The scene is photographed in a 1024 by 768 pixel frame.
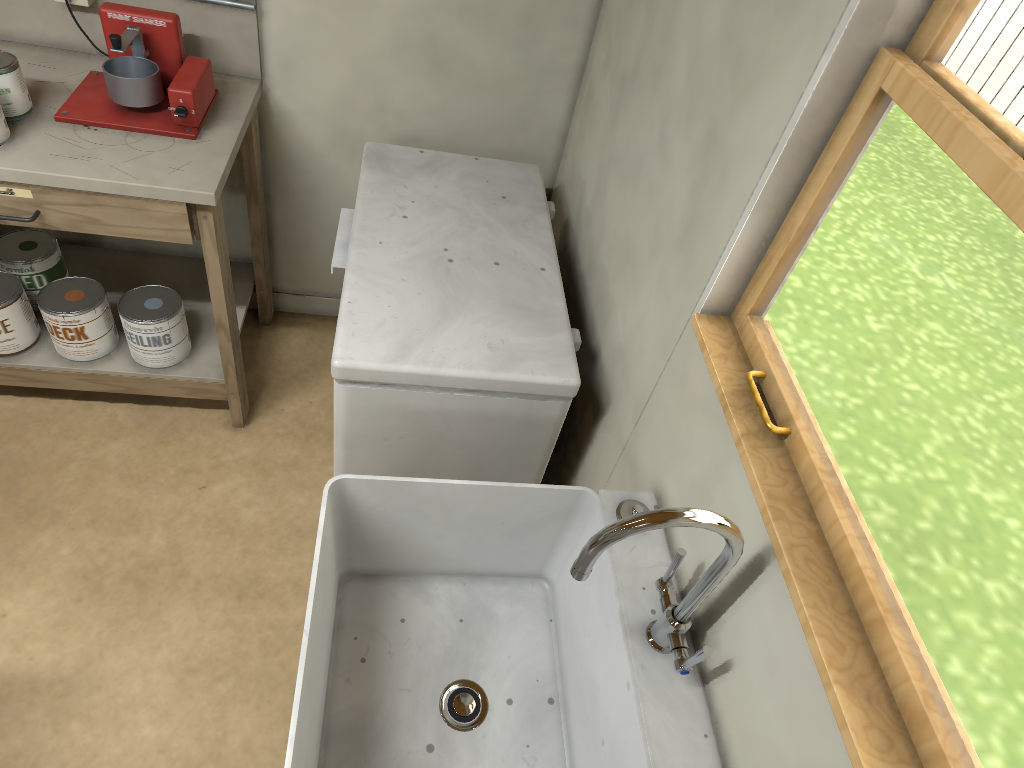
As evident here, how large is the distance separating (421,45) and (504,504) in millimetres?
1401

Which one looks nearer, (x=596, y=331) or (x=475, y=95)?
(x=596, y=331)

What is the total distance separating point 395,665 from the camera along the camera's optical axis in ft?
4.173

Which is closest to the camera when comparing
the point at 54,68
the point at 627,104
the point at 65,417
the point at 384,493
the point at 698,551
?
the point at 698,551

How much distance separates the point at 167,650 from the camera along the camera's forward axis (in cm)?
172.8

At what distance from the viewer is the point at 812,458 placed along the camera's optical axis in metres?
0.912

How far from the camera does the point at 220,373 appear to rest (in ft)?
6.831

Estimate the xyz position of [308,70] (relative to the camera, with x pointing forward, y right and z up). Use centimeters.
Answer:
(198.0, -59.1, 91.1)

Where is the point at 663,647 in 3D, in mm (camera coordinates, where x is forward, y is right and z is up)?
(1054, 234, -408)

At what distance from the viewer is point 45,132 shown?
1604 mm

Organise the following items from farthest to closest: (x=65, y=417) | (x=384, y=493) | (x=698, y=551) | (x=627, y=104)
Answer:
(x=65, y=417) → (x=627, y=104) → (x=384, y=493) → (x=698, y=551)

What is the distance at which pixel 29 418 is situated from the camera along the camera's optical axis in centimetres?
210.2

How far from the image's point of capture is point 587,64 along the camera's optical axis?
2006mm

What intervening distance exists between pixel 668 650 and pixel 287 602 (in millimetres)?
1196

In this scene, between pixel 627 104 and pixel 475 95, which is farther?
pixel 475 95

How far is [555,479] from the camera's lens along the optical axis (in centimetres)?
199.7

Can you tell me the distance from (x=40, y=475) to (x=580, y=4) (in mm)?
2050

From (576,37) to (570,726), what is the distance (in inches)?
69.98

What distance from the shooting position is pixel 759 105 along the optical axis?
3.317ft

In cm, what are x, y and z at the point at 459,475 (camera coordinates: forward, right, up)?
(166.2, -12.8, -22.3)

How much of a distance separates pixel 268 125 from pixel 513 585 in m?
1.576

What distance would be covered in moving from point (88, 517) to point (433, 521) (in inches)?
48.82

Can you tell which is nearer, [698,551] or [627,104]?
[698,551]
